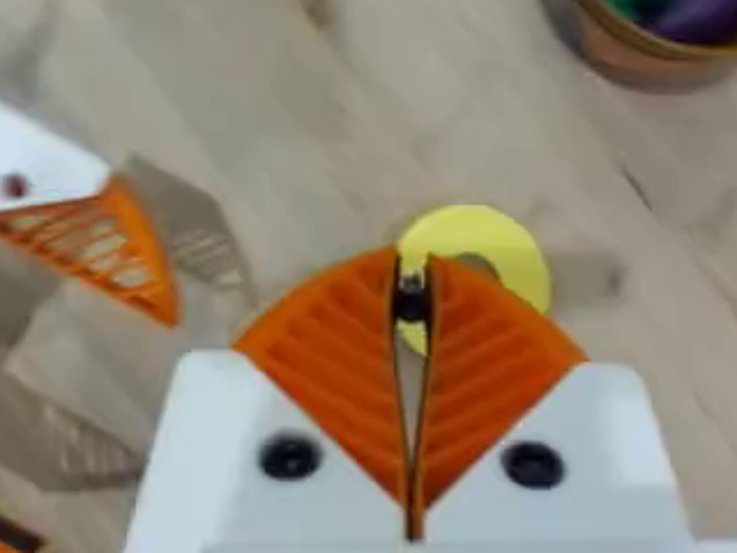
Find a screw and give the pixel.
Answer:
(413, 296)

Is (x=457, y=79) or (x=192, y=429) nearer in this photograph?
(x=192, y=429)

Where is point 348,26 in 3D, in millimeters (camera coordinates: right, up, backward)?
(-11, 139, -459)

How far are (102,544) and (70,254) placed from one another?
0.233 meters

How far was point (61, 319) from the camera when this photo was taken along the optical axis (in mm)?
464

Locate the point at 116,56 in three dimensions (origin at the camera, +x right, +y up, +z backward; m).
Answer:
(-0.137, 0.120, -0.454)

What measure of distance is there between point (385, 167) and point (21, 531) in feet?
0.836

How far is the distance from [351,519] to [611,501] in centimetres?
3.7

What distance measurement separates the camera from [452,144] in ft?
1.531

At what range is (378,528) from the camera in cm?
12.1

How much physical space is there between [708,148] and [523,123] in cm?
10.8

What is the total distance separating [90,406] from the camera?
18.42 inches

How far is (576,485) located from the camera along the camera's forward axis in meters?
0.126

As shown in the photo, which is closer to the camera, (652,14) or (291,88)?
(652,14)

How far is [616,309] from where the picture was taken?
1.569ft

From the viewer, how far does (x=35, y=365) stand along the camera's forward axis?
0.465 metres

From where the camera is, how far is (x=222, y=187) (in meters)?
0.462

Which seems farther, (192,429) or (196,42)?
(196,42)
